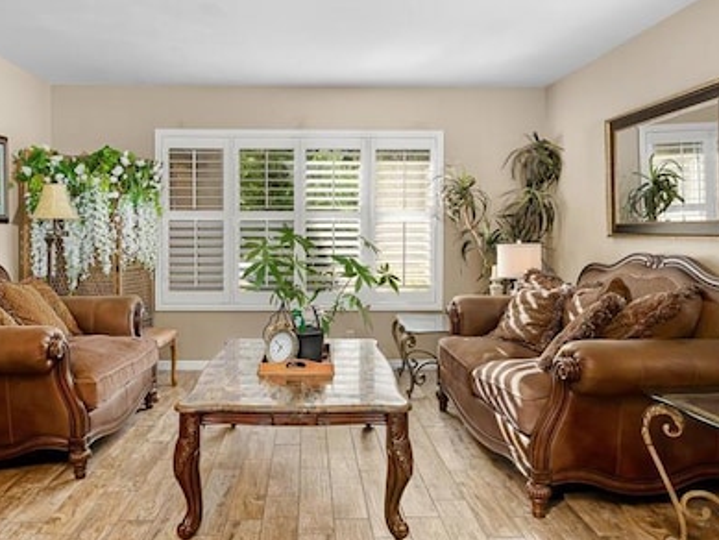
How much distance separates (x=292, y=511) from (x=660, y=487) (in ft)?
5.38

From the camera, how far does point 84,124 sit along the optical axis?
202 inches

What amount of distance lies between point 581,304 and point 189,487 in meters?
2.41

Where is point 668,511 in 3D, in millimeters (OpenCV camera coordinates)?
(1357, 1059, 2894)

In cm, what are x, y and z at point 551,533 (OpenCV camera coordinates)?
(79, 108, 267)

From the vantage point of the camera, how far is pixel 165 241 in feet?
17.2

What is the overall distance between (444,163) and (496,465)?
2.85 m

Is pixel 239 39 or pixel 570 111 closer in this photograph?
pixel 239 39

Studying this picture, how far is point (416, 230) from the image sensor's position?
17.9 feet

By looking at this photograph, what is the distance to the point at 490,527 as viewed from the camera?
2.70 metres

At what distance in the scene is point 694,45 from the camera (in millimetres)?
3478

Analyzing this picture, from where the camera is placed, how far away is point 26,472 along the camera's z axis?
10.3 feet

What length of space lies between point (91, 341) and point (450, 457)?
2279mm

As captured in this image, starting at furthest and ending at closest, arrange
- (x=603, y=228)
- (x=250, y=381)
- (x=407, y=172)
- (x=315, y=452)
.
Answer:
(x=407, y=172), (x=603, y=228), (x=315, y=452), (x=250, y=381)

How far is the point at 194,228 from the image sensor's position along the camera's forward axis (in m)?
5.27

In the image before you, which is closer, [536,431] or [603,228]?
[536,431]

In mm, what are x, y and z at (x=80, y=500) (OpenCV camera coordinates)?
(-1303, 1067, 2836)

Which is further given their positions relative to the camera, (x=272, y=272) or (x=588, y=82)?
(x=588, y=82)

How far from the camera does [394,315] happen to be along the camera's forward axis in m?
5.49

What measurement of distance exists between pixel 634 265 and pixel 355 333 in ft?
7.98

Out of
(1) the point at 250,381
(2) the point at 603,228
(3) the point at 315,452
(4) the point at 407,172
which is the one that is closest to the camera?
(1) the point at 250,381

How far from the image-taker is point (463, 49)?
424 cm

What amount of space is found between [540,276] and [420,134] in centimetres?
173
